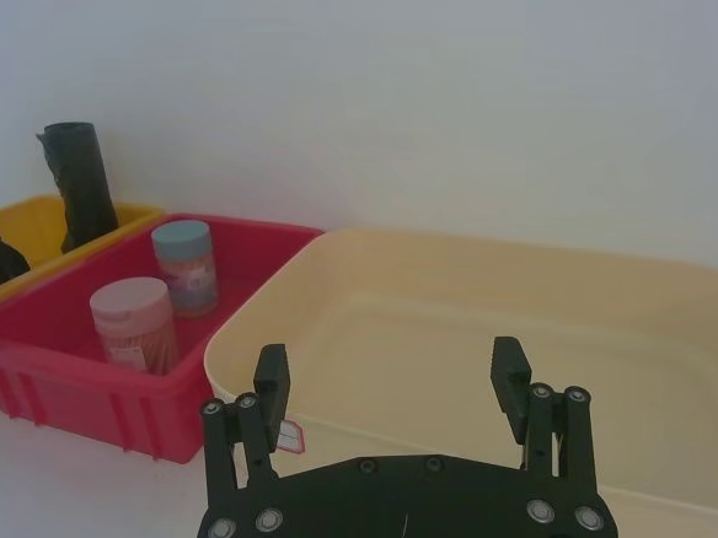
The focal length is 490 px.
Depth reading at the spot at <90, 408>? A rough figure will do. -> 30 cm
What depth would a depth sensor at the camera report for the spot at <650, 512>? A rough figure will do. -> 18 cm
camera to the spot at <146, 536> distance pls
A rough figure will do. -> 26 cm
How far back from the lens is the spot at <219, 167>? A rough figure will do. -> 49 cm
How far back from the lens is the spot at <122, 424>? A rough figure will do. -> 30 cm
